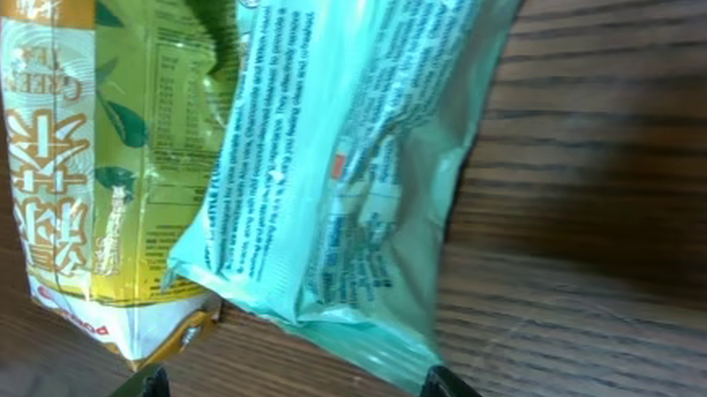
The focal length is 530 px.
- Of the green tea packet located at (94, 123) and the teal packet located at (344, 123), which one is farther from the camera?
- The green tea packet
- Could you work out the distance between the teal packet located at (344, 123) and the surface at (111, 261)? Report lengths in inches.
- About 3.2 in
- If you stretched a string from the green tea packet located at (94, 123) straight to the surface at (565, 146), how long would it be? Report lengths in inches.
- About 4.6 in
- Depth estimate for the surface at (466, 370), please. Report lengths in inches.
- About 5.5 in
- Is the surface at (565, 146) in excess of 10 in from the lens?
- No
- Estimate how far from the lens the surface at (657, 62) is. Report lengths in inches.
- About 4.3 in
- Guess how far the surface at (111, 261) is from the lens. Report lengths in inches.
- About 5.5 in
